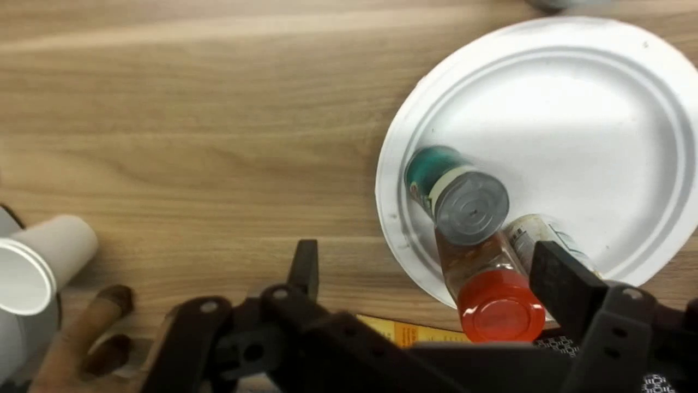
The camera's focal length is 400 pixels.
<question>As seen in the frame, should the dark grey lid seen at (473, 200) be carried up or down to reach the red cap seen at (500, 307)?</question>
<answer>down</answer>
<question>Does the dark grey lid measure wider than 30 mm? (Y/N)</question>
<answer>Y</answer>
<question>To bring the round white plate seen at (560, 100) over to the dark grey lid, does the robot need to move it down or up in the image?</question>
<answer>down</answer>
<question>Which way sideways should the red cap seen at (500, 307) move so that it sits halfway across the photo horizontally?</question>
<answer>left</answer>
